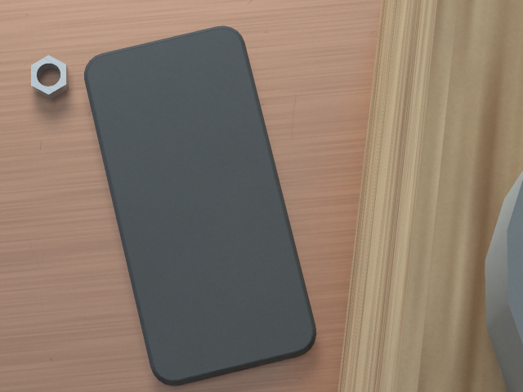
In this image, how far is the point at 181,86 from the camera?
2.612ft

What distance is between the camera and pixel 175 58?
799mm

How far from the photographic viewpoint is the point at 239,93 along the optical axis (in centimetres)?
79.5

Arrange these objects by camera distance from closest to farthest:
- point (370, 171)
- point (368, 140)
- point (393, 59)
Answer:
point (393, 59)
point (370, 171)
point (368, 140)

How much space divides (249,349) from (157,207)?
0.076m

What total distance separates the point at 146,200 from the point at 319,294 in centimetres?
8.8

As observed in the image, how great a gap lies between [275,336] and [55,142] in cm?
13.4

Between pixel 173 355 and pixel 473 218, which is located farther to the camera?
pixel 173 355

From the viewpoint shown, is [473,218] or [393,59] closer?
[473,218]

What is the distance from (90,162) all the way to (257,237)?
84mm

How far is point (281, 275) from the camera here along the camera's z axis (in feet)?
2.555

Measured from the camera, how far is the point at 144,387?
2.551ft

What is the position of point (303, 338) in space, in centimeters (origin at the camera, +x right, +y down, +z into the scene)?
(1.8, 6.2, 77.3)

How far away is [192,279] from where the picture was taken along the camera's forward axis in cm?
77.9

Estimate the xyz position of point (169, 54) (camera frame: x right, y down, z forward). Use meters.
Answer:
(-0.042, -0.064, 0.799)

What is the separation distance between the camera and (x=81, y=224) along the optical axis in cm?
79.2

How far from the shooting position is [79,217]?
0.793 meters

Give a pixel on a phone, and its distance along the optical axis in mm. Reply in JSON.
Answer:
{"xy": [198, 206], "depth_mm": 785}
